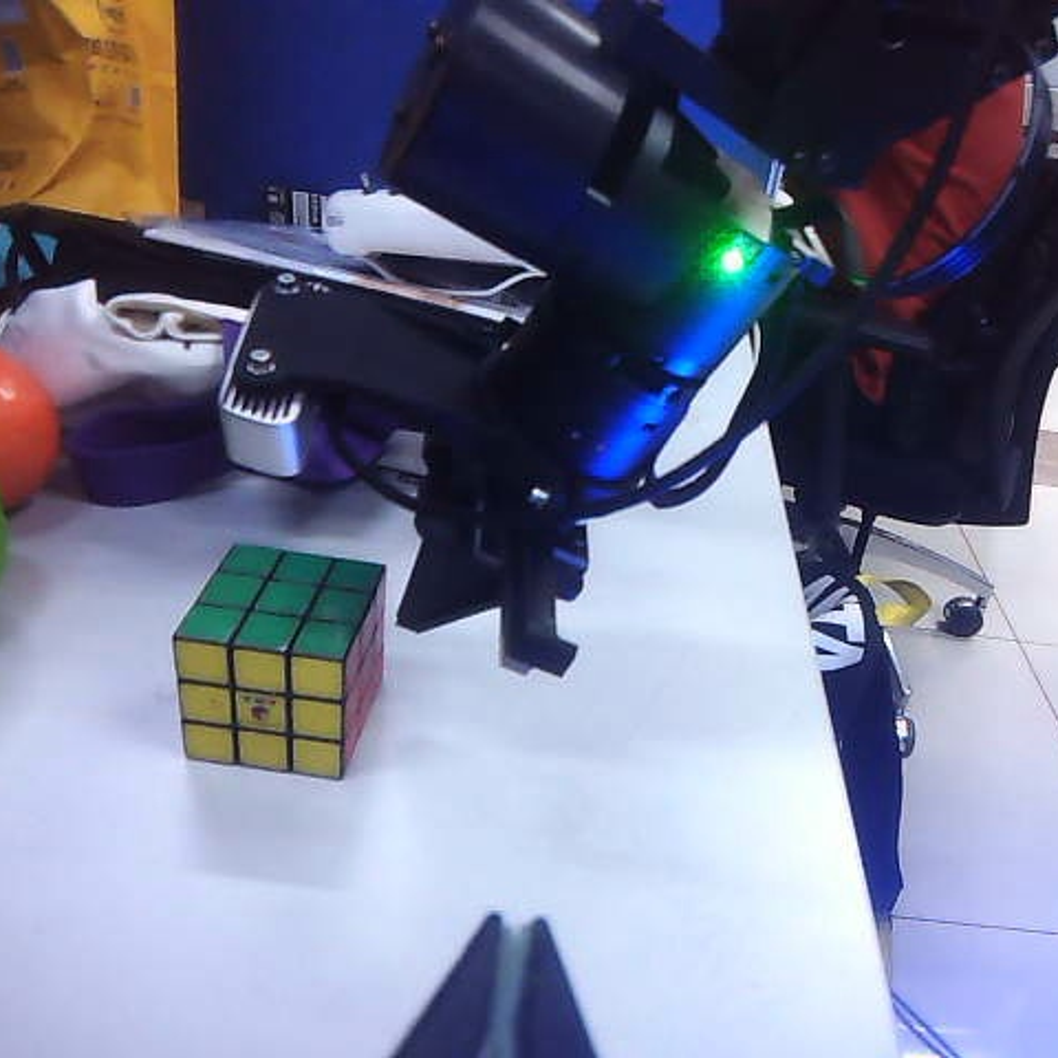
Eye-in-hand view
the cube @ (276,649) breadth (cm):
7.5
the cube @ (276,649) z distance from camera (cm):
33.3
